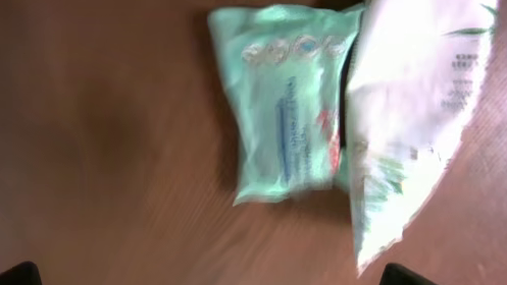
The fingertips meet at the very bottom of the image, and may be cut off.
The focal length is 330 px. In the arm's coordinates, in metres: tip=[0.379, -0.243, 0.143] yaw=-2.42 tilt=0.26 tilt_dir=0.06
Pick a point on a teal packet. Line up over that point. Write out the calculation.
Teal packet: pixel (284, 44)
Spot straight below the gripper: (245, 165)
Gap right in the image: about 0.019 m
Gap up in the image: about 0.073 m
Image right, in the arm's axes = (cos(yaw), sin(yaw)) = (cos(-2.42), sin(-2.42)) = (-0.751, -0.661)
Image up, in the arm's axes = (-sin(yaw), cos(yaw)) = (0.661, -0.751)
Move = gap right * image right + gap up * image up = 0.019 * (-0.751, -0.661) + 0.073 * (0.661, -0.751) = (0.034, -0.067) m
New position = tip + move = (0.379, -0.243) + (0.034, -0.067) = (0.413, -0.310) m
Length of the move = sqrt(0.034^2 + (-0.067)^2) = 0.075 m
Lined up before moving (within 0.02 m)? 0.075 >= 0.02, so no
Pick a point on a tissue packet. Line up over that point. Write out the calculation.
Tissue packet: pixel (428, 20)
Spot straight below the gripper: (245, 165)
Gap right in the image: about 0.087 m
Gap up in the image: about 0.082 m
Image right, in the arm's axes = (cos(yaw), sin(yaw)) = (cos(-2.42), sin(-2.42)) = (-0.751, -0.661)
Image up, in the arm's axes = (-sin(yaw), cos(yaw)) = (0.661, -0.751)
Move = gap right * image right + gap up * image up = 0.087 * (-0.751, -0.661) + 0.082 * (0.661, -0.751) = (-0.011, -0.119) m
New position = tip + move = (0.379, -0.243) + (-0.011, -0.119) = (0.368, -0.362) m
Length of the move = sqrt((-0.011)^2 + (-0.119)^2) = 0.120 m
Lined up before moving (within 0.02 m)? 0.120 >= 0.02, so no
